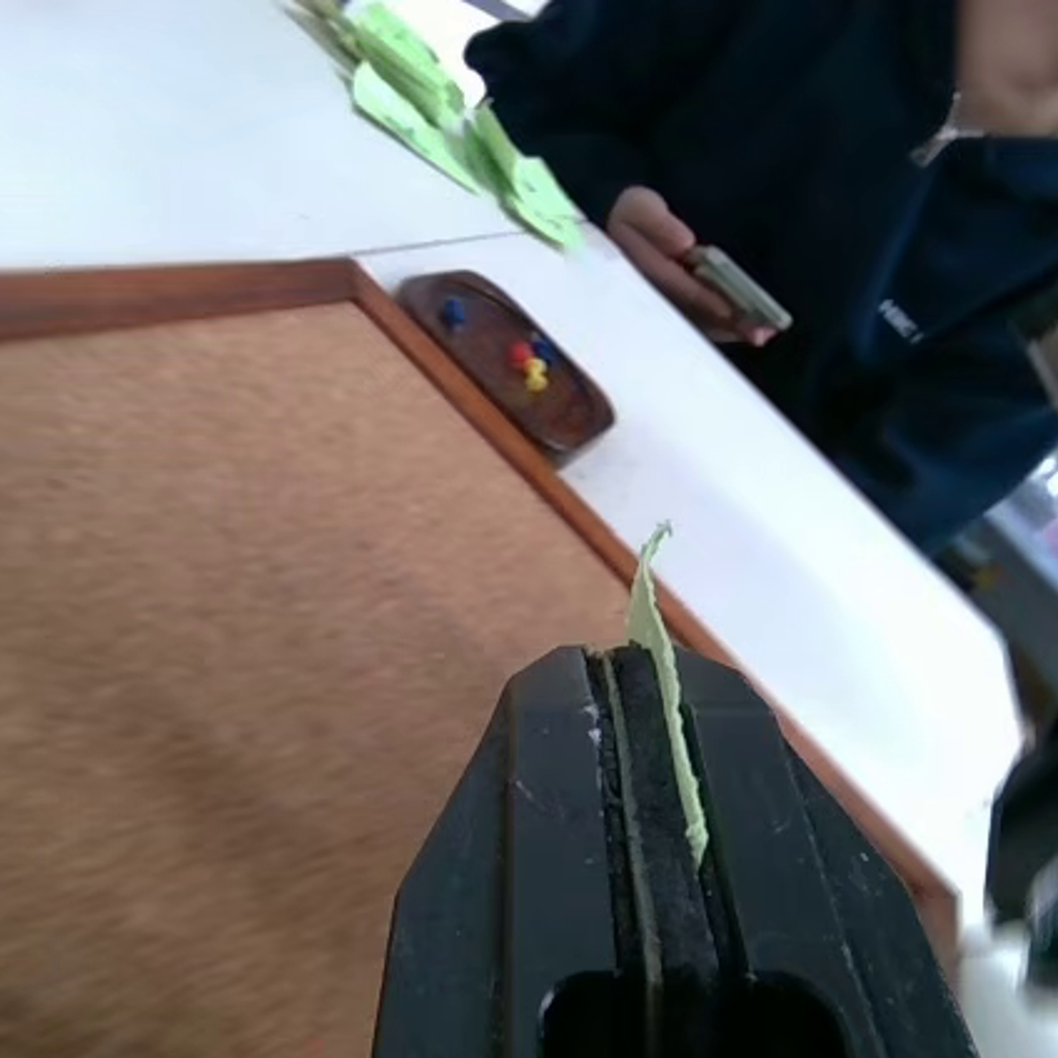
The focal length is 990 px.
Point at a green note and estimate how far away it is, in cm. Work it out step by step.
Pixel: (378, 98)
Opposite edges: (352, 76), (480, 191)
Span in pixels = sqrt((480 - 352)**2 + (191 - 76)**2) = 172 px
Real span ~ 8.9 cm
Depth = focal length * real span / span in pixels = 990 * 8.9 / 172 = 51.2 cm
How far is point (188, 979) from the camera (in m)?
0.140
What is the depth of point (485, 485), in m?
0.304
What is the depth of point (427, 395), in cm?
32.0
